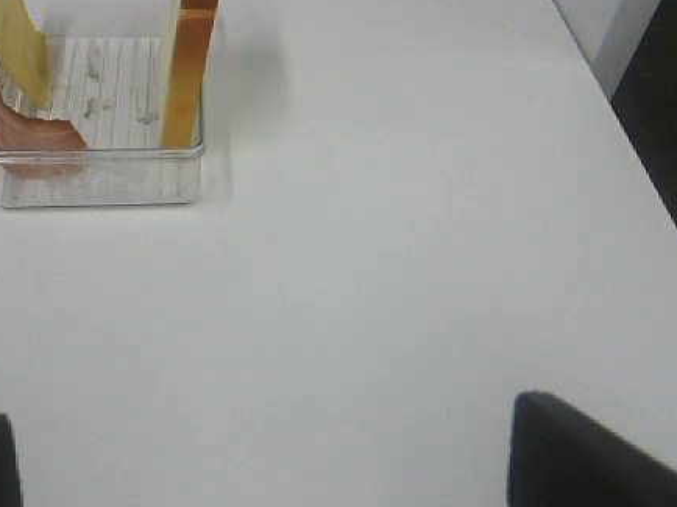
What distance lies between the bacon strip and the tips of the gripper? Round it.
37 cm
